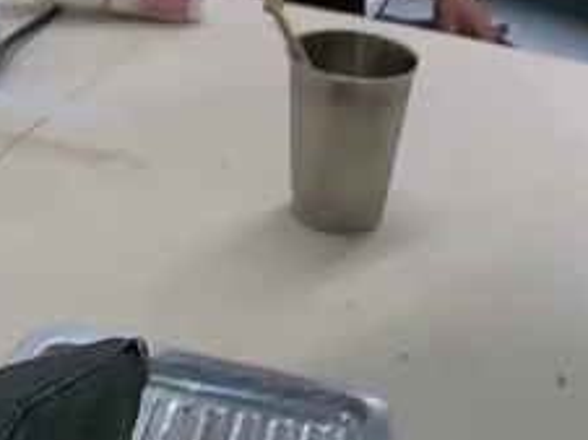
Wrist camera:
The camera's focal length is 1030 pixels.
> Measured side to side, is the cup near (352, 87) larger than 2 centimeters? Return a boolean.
true
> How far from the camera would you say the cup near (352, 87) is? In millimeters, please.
456 millimeters
